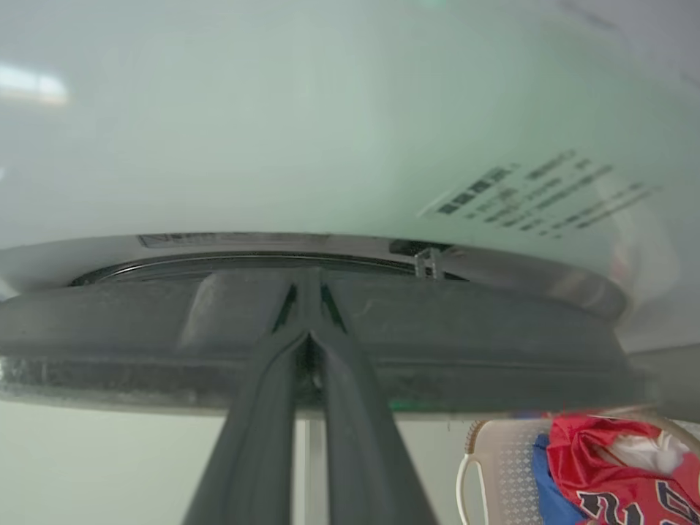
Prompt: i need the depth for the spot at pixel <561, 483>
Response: The spot at pixel <561, 483> sits about 48.1cm away.

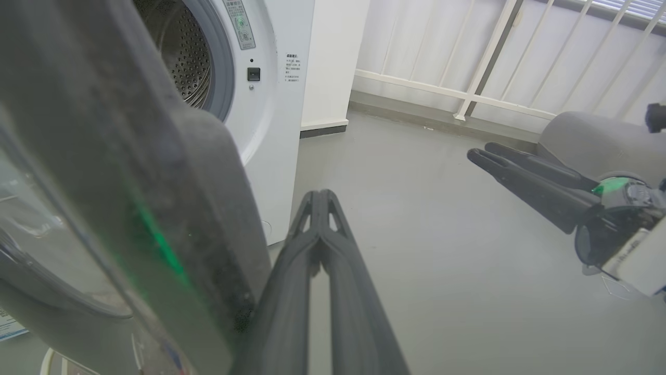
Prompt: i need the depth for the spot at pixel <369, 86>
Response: The spot at pixel <369, 86> sits about 185.2cm away.

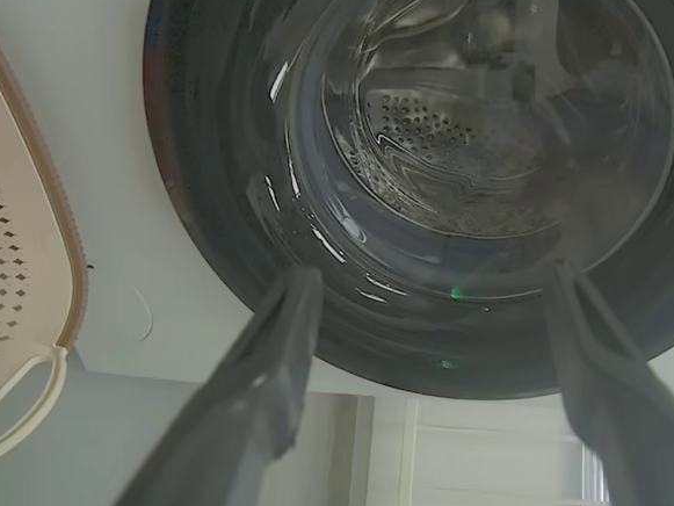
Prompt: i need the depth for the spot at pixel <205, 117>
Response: The spot at pixel <205, 117> sits about 45.7cm away.

